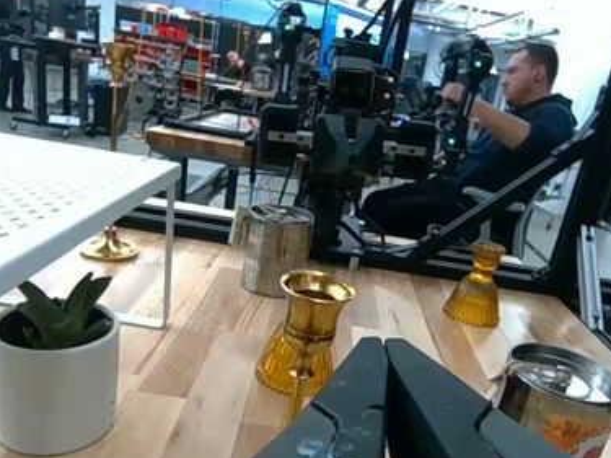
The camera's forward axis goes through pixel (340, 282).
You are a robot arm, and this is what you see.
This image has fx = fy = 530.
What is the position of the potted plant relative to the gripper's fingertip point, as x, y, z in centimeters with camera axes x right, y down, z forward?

[-19.0, 1.7, 21.7]

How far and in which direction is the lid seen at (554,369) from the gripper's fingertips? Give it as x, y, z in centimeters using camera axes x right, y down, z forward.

[13.4, 3.9, 24.3]

